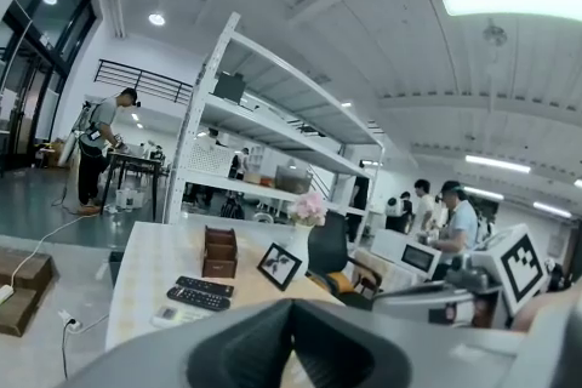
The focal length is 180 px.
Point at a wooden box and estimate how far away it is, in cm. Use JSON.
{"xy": [221, 254], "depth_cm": 56.0}
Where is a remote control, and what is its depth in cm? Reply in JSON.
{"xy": [186, 281], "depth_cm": 43.0}
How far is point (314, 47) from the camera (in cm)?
175.2
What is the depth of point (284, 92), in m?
1.40
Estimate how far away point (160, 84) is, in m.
4.30
